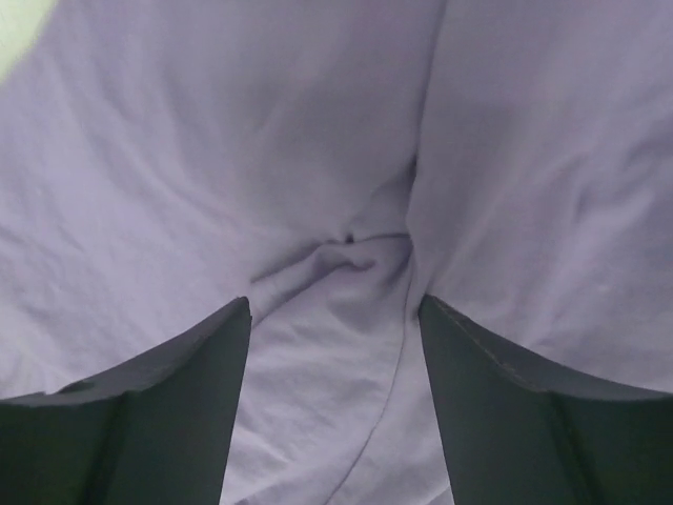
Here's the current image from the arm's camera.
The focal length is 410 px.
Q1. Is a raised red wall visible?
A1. No

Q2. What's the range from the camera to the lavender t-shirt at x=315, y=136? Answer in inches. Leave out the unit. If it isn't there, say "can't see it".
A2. 6.3

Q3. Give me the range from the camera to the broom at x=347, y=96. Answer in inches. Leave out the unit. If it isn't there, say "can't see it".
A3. can't see it

